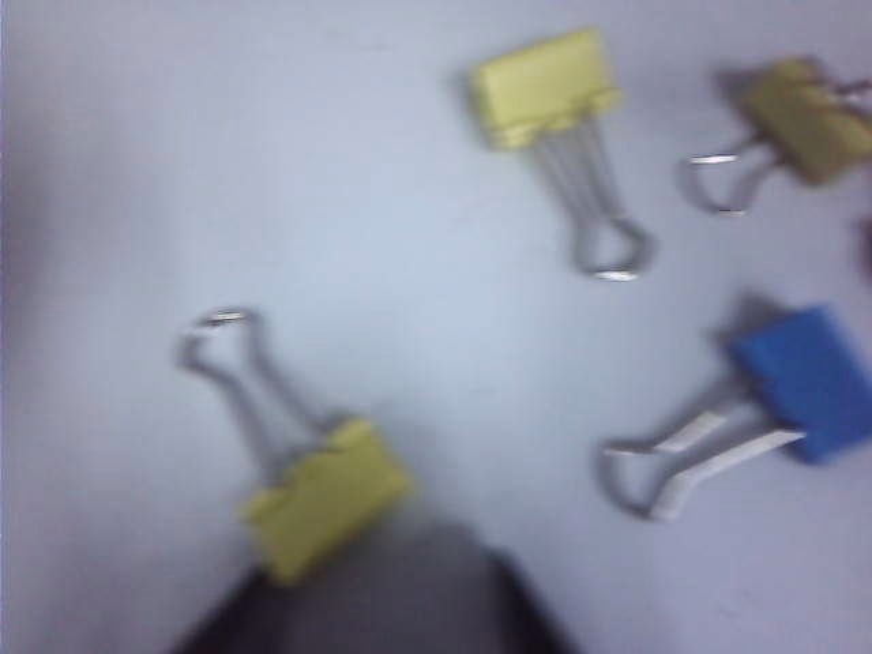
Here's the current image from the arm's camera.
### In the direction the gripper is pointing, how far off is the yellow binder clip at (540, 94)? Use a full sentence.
Looking down the gripper's axis, the fingertips are behind the yellow binder clip at (540, 94) by 54 mm.

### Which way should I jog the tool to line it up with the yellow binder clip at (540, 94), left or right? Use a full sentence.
For alignment with the yellow binder clip at (540, 94), the direction of travel is right.

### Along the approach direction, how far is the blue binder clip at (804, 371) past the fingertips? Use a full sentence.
The gripper's remaining advance to be level with the blue binder clip at (804, 371) is 24 mm.

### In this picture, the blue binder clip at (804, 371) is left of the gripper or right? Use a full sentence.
To center on the blue binder clip at (804, 371), the arm must translate right.

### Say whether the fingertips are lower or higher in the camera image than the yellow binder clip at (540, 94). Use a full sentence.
The fingertips are lower in the camera image.

